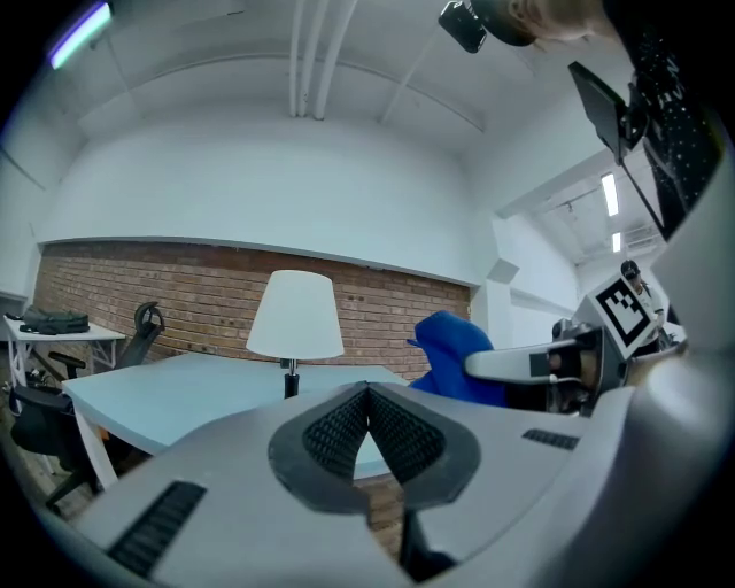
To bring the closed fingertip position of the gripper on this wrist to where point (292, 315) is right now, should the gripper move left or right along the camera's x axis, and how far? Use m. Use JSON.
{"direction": "left", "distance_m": 0.154}

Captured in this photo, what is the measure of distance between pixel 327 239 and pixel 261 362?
839 millimetres

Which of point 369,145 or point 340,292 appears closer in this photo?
point 340,292

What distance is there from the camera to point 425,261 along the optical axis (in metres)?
1.233

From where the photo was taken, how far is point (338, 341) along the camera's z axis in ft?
1.208

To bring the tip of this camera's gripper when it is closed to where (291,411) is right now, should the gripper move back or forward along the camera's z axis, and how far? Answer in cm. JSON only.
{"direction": "back", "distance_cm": 4.2}

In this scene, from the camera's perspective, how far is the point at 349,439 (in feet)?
0.271

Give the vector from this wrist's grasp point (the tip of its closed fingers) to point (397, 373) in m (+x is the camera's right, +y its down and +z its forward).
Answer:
(0.208, 0.504, 1.065)

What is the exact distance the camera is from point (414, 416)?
2.66 inches

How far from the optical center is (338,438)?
7.4cm

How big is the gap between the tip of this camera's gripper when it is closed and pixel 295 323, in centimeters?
25.1

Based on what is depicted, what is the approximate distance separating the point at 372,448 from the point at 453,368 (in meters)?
0.333

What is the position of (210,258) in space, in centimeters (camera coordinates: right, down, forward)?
(-101.7, -24.3, 88.4)

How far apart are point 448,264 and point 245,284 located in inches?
57.61

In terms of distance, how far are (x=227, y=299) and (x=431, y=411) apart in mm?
1214

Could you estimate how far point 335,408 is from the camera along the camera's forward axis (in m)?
0.076

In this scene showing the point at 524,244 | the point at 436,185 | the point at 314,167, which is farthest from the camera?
the point at 524,244

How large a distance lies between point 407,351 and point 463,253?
98.0cm

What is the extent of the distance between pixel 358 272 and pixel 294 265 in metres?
0.434

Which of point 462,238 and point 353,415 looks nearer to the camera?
point 353,415

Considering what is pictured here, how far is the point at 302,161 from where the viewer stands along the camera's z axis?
104.6 centimetres

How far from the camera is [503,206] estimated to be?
128.6 centimetres

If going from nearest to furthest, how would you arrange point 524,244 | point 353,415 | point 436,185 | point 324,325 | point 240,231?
point 353,415 → point 324,325 → point 240,231 → point 436,185 → point 524,244

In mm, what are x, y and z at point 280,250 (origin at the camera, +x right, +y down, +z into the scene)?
(-531, -278, 976)

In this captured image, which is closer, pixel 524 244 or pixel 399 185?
pixel 399 185

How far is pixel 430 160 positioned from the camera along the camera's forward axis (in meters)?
1.499

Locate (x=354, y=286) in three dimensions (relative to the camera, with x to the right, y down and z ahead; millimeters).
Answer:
(-92, -67, 1172)
